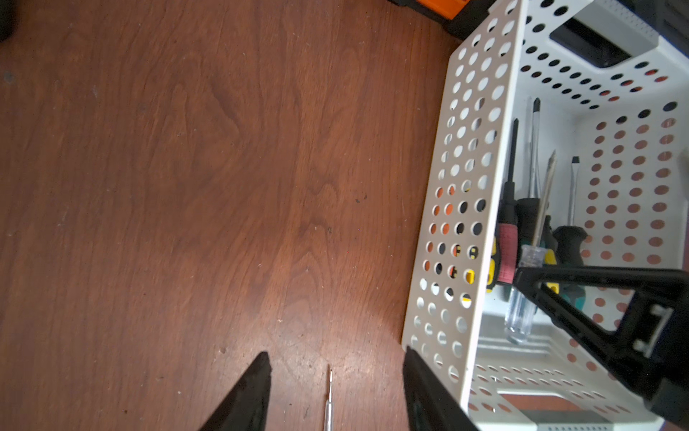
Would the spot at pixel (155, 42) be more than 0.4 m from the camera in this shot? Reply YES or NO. NO
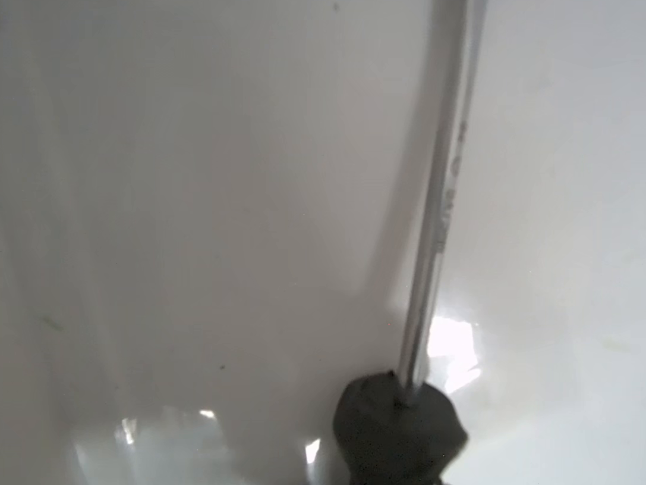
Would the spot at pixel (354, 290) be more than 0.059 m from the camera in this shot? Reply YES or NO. YES
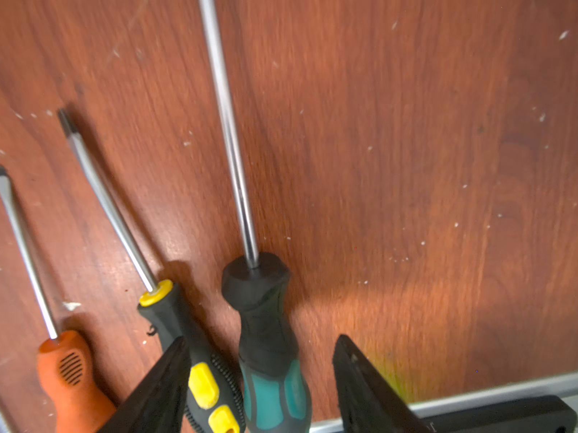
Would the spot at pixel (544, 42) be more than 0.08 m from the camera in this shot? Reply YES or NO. YES
